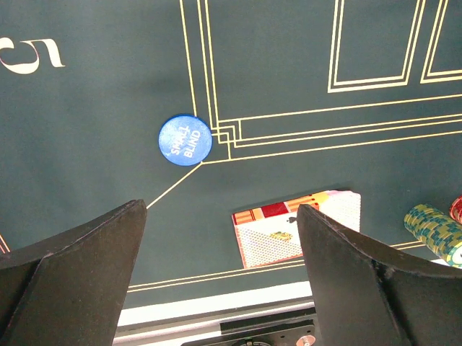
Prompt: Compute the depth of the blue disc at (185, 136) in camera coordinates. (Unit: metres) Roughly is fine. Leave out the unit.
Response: 0.26

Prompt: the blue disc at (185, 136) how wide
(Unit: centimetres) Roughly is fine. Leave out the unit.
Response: 5

